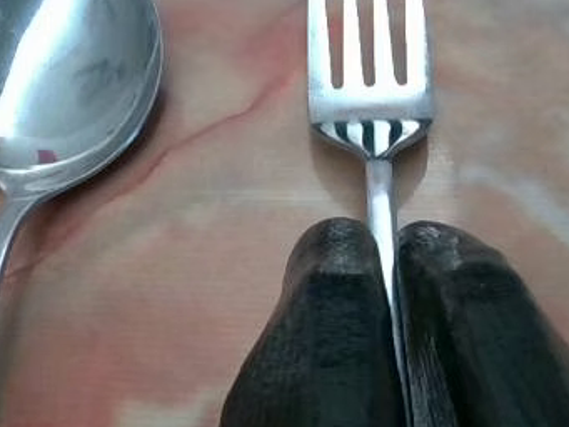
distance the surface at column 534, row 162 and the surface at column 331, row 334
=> 2 inches
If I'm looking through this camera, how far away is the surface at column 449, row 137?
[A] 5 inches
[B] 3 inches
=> A
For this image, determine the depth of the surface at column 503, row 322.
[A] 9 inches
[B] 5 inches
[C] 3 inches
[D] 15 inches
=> C
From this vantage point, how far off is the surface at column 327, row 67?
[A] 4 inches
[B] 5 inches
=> B
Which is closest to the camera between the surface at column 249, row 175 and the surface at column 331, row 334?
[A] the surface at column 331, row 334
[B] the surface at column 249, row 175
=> A
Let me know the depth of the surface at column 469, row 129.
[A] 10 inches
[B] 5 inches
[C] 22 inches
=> B
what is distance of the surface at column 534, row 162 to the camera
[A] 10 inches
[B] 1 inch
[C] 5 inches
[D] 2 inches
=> C
